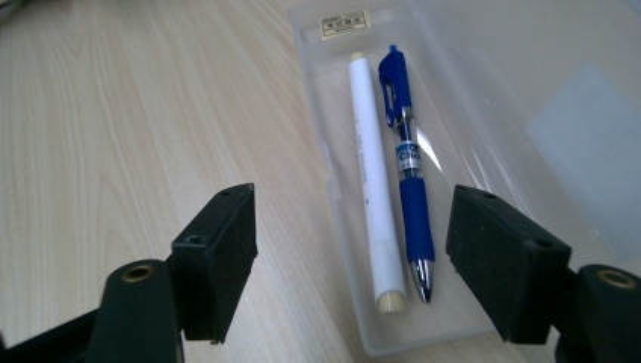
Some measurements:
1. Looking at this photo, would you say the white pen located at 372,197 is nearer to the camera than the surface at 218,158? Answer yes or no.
Yes.
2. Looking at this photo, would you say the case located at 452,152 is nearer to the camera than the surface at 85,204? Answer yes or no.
Yes.
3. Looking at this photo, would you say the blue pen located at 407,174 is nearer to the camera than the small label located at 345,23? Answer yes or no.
Yes.
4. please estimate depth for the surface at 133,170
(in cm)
It's roughly 20.2 centimeters from the lens.
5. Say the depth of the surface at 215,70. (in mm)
Close to 232 millimeters.
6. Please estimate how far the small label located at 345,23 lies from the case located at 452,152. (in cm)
They're about 11.0 centimeters apart.
